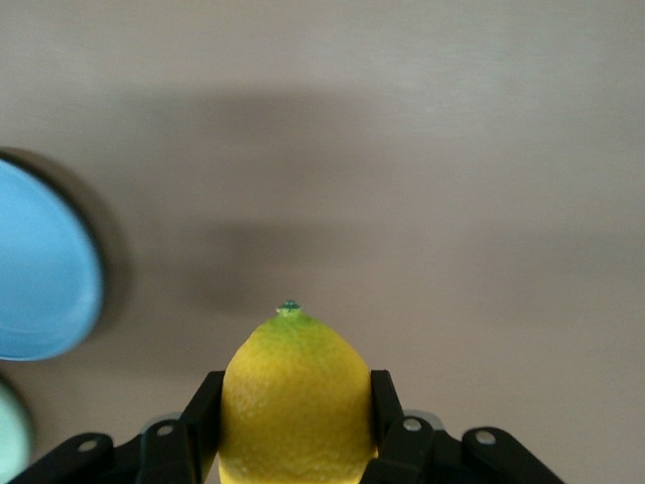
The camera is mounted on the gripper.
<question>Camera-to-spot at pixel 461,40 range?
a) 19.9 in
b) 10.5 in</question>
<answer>b</answer>
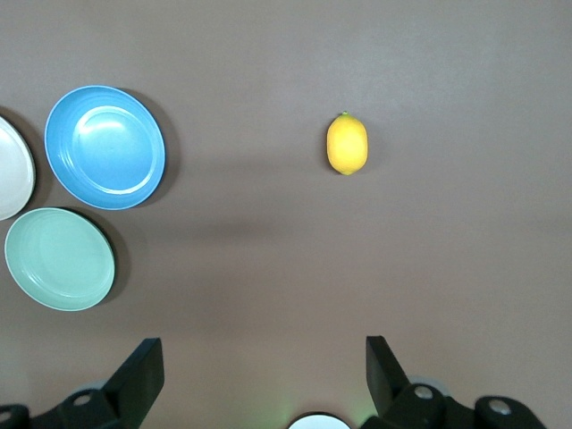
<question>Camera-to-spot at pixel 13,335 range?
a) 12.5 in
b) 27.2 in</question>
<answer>b</answer>
